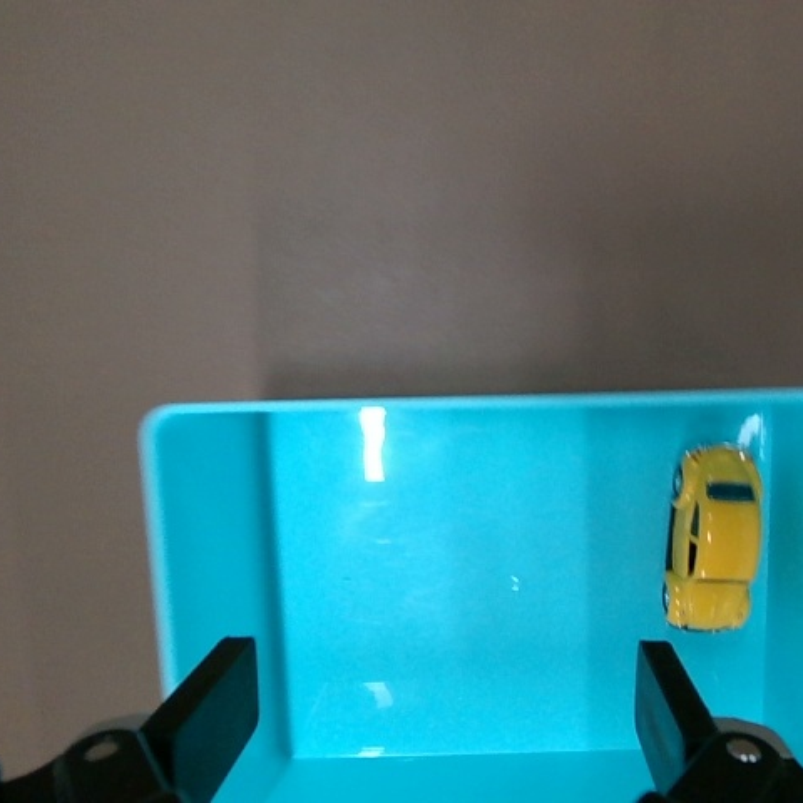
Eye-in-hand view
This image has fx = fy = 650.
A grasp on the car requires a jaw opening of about 4.4 cm.
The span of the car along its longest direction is 9.4 cm.
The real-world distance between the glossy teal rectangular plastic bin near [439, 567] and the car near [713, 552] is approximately 15.4 cm.
